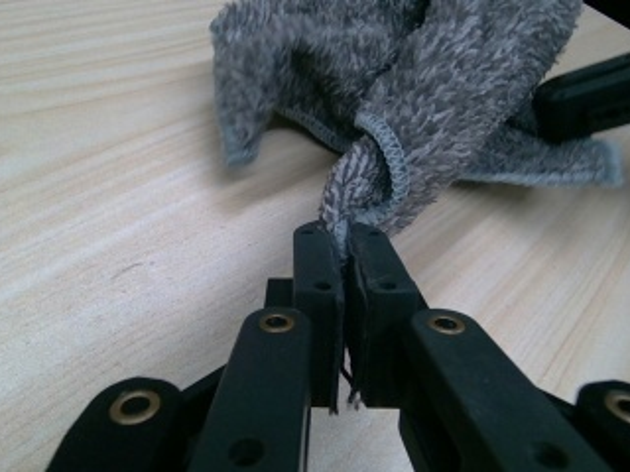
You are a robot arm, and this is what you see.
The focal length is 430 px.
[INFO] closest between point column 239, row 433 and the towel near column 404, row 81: point column 239, row 433
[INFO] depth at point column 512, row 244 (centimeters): 17.2
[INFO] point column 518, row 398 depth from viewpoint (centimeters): 5.5
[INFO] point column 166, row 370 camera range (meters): 0.106
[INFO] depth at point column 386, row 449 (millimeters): 110
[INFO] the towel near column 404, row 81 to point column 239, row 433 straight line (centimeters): 11.5
